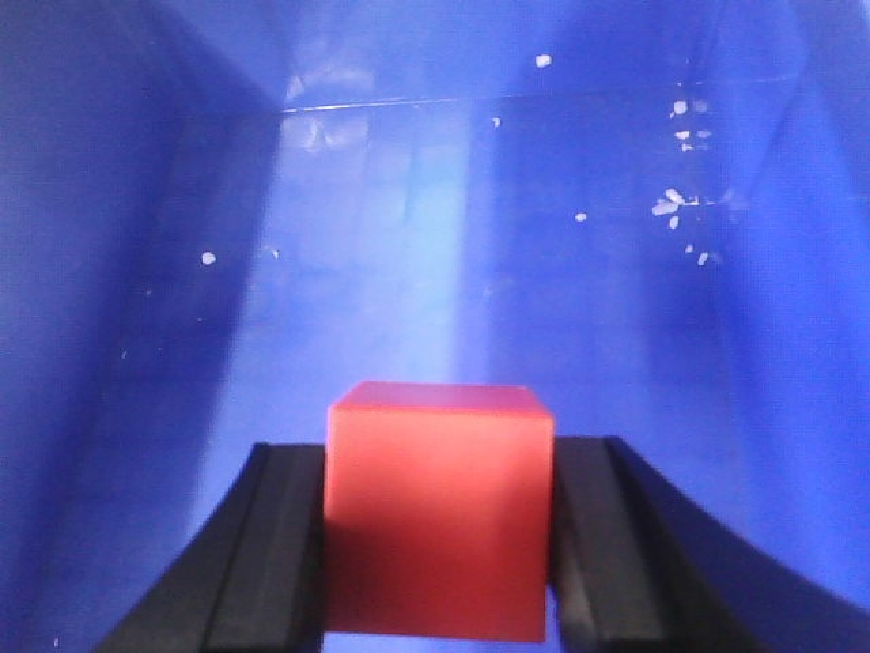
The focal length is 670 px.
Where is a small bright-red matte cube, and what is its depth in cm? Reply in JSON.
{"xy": [439, 470], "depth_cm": 10.0}
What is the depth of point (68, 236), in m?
0.33
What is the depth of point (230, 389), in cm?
33.7
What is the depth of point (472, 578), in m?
0.10
